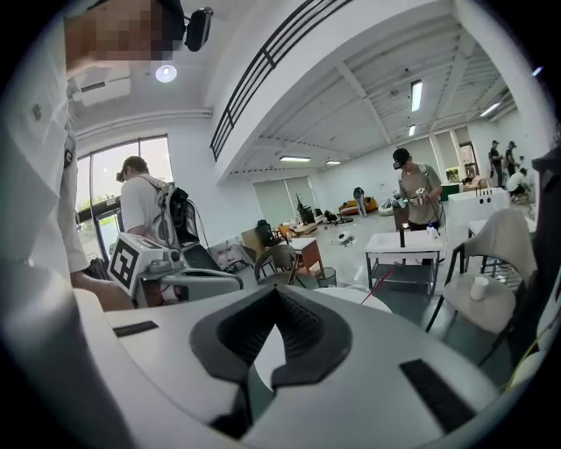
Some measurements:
From the viewpoint of this photo, the spot at pixel (227, 211) is 12.8 ft away.
The spot at pixel (361, 251) is at a depth of 8.5 ft.
Measured point to point, the spot at pixel (361, 251) and the spot at pixel (273, 258) are 7.0 ft apart.
The spot at pixel (287, 182) sits deeper in the scene than the spot at pixel (273, 258), by 13.1 ft.
From the lens, the spot at pixel (359, 252) is about 8.4 ft away.
The segment joining the spot at pixel (227, 211) and the spot at pixel (287, 182) has a length of 9.7 ft.
Seen from the camera, the spot at pixel (202, 211) lies at a depth of 11.3 ft.
The 3D distance between the spot at pixel (359, 252) and the spot at pixel (202, 211) comes to 13.5 ft.
